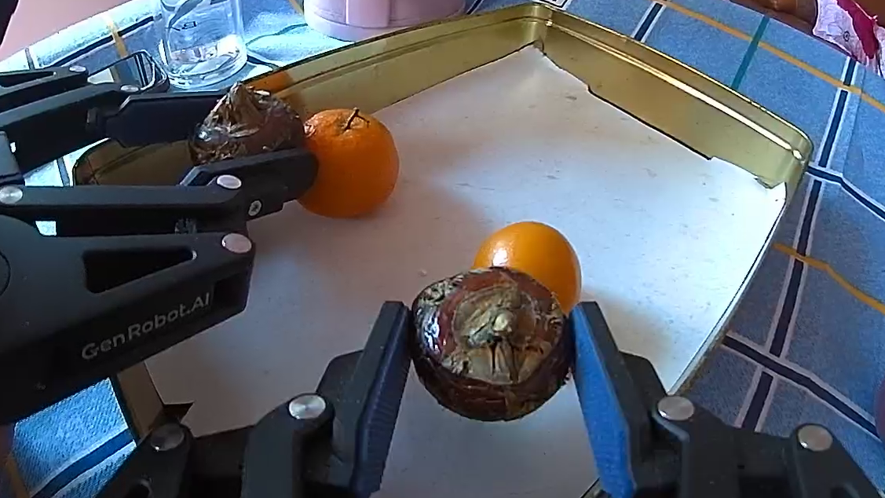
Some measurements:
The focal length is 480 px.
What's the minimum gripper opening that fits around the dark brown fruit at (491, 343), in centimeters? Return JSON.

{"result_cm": 3.7}

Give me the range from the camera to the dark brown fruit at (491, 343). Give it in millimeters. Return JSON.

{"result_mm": 101}

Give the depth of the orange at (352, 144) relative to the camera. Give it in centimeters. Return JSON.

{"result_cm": 17.3}

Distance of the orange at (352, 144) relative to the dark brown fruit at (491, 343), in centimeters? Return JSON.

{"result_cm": 10.2}

